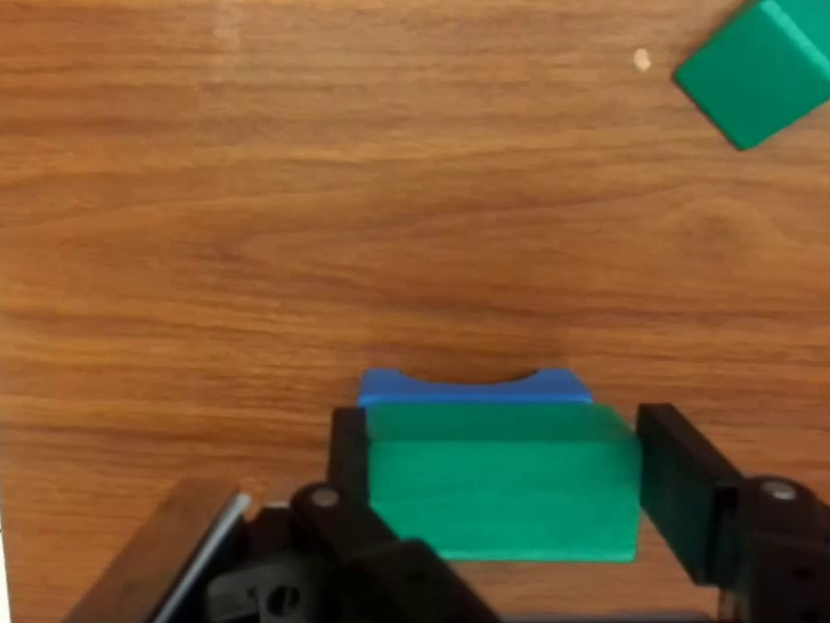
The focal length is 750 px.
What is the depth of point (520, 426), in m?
0.173
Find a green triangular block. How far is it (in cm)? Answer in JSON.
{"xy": [770, 71], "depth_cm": 18.0}
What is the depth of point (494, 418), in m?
0.179
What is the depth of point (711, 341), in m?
0.210
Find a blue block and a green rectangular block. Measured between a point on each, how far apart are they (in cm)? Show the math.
Blue block: at (475, 391), depth ≈ 19.6 cm
Green rectangular block: at (506, 488), depth ≈ 16.4 cm
Gap across the image ≈ 2.1 cm
Depth gap = 19.6 − 16.4 = 3.2 cm
Distance = √(gap across the image² + depth gap²) = √(2.1² + 3.2²) = 3.8 cm
